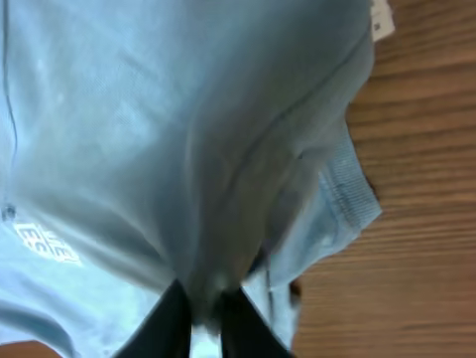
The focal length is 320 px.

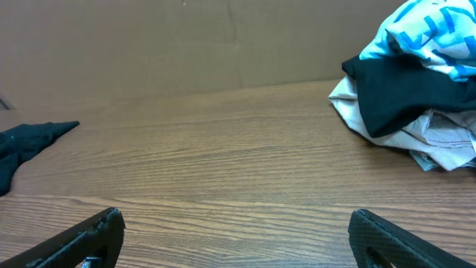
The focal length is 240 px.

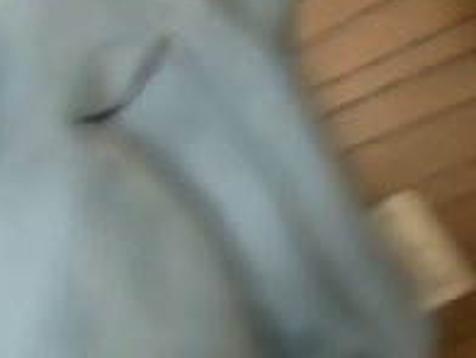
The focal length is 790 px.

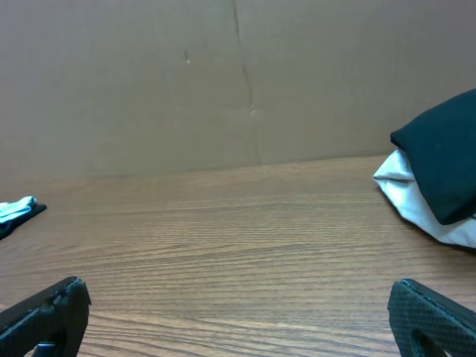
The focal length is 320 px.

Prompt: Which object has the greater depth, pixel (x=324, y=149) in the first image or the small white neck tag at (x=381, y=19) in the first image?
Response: pixel (x=324, y=149) in the first image

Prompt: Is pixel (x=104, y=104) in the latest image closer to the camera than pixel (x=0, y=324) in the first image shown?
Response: no

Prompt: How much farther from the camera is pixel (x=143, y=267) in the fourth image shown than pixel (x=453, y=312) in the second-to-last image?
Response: 23.1cm

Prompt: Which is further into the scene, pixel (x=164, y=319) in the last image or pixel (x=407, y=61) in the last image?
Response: pixel (x=407, y=61) in the last image

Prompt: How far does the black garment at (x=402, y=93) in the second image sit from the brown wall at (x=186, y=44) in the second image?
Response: 47.2cm

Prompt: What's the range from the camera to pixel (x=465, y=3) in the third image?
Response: 19.0cm

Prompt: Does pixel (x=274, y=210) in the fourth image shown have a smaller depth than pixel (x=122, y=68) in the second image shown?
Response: yes

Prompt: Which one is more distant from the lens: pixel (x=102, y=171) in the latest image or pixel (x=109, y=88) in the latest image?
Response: pixel (x=102, y=171) in the latest image

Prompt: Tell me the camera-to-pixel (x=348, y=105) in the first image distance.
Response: 14.6cm

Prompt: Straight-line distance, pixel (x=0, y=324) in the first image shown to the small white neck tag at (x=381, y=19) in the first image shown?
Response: 35.8cm

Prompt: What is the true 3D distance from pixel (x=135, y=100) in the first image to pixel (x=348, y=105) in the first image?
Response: 9.6cm

